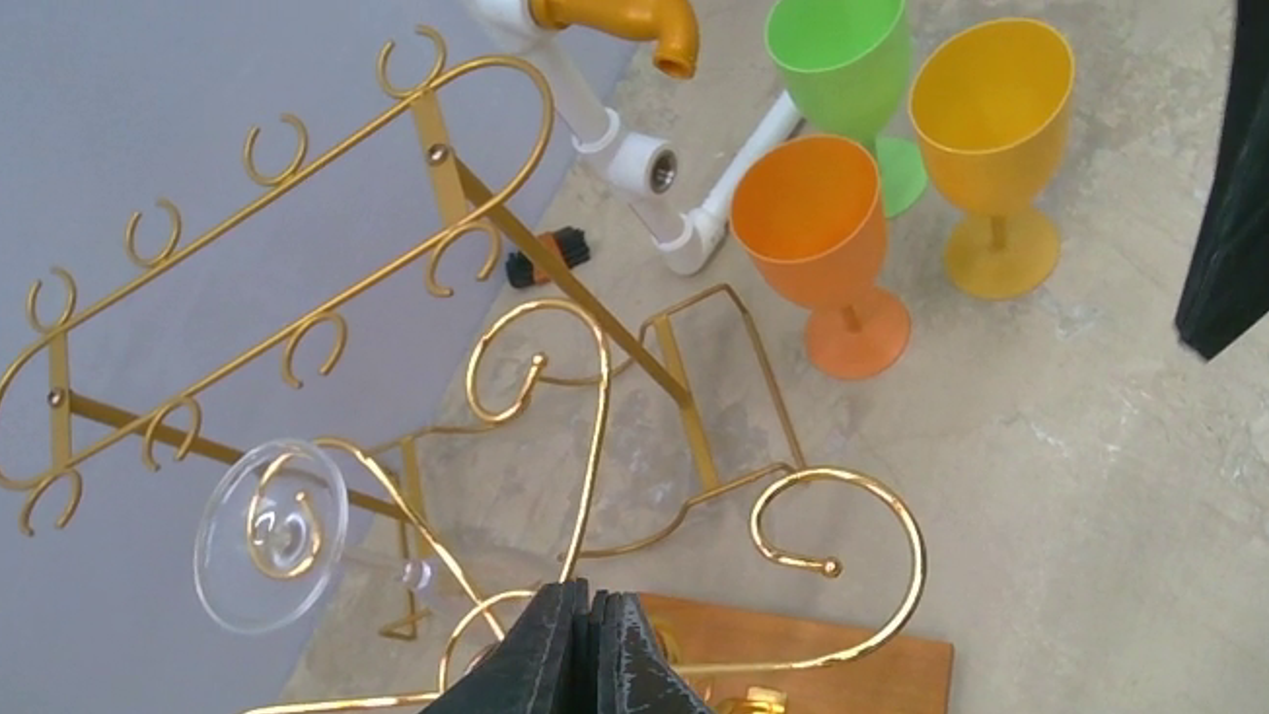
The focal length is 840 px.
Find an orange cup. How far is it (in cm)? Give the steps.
Position in the image: (810, 228)
Edges: (762, 272), (886, 246)
Size in the image = √((886 − 762)² + (272 − 246)²) = 127 px
Actual size ≈ 7.1 cm
Depth = focal length × actual size / size in the image = 840 × 7.1 / 127 = 47.0 cm
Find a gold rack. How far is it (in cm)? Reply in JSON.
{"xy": [471, 205], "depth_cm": 35.5}
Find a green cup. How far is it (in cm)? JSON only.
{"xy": [839, 34], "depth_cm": 53.2}
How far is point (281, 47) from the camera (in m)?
0.534
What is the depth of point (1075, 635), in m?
0.486
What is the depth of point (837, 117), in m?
0.526
